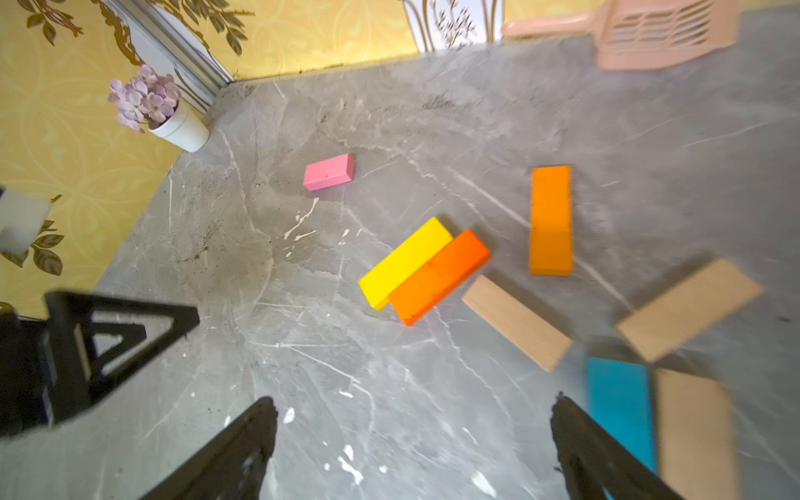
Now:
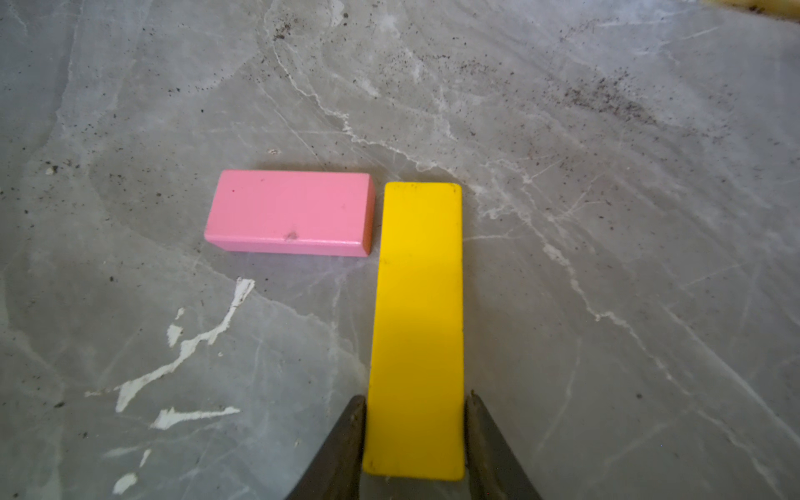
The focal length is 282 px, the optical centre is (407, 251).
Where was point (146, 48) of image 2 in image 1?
[279, 140]
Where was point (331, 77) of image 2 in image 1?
[339, 129]
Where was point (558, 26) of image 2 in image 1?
[422, 81]
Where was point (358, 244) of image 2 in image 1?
[344, 173]
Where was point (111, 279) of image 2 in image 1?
[279, 208]
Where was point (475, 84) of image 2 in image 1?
[389, 114]
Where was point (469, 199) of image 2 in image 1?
[385, 154]
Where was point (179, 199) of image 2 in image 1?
[295, 182]
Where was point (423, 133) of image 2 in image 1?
[370, 137]
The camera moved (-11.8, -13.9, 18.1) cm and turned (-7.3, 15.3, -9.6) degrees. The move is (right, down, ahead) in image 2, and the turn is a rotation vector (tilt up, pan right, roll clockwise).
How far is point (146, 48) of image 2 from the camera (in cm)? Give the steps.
Match in image 1: (279, 140)
Lens distortion: small, but non-square pixels can throw off triangulation
Depth by eye ~ 15.4 cm
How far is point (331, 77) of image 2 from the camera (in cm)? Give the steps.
Match in image 1: (339, 129)
Lens distortion: small, but non-square pixels can throw off triangulation
Depth by eye ~ 14.5 cm
